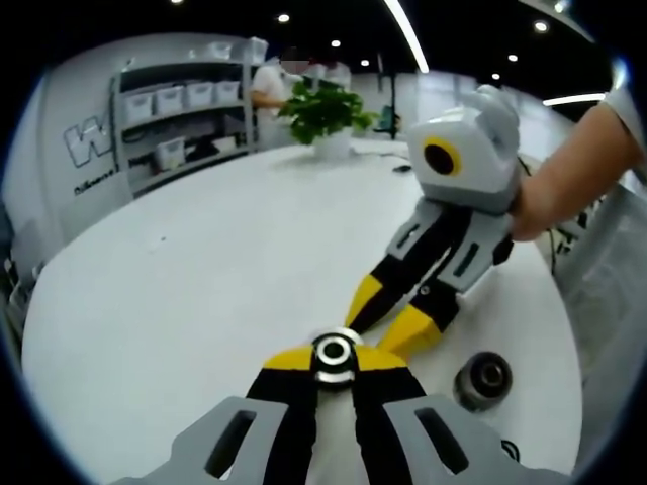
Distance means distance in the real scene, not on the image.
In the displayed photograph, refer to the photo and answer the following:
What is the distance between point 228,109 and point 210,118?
10.96 inches

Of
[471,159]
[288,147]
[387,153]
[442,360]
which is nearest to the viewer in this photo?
[471,159]

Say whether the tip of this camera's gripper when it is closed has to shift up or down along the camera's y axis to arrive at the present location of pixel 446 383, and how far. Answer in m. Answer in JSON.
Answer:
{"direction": "down", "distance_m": 0.033}

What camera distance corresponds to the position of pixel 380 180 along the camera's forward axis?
19.88 inches

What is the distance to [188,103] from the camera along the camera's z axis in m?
1.312

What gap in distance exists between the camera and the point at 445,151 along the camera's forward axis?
4.22 inches

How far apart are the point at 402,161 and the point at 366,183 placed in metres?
0.387

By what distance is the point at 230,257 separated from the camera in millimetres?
241

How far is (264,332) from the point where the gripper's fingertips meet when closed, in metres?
0.067

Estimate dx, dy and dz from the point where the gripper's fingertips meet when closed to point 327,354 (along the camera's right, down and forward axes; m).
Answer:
(-0.005, 0.008, 0.010)

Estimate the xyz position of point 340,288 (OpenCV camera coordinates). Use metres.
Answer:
(0.009, 0.036, 0.195)

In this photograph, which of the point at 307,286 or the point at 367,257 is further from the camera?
the point at 367,257

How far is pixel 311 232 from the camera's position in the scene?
0.284m

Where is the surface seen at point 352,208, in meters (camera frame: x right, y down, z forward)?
(0.037, -0.067, 0.350)

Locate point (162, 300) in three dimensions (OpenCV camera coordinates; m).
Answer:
(-0.180, 0.055, 0.175)

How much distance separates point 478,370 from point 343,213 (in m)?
0.283

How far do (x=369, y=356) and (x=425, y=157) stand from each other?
0.407 ft

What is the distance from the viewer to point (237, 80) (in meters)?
1.814

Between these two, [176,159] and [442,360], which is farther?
[176,159]

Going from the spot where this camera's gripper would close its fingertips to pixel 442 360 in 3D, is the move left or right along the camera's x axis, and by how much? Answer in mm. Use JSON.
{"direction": "right", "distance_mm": 78}

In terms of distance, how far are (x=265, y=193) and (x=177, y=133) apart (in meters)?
2.345

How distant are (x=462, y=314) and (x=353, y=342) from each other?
0.105 metres

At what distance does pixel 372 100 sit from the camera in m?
4.191

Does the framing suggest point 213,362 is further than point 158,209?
No

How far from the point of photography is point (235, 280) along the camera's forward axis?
206 millimetres

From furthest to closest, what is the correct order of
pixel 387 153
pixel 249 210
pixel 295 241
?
pixel 387 153
pixel 249 210
pixel 295 241

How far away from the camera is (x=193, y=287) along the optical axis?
195 millimetres
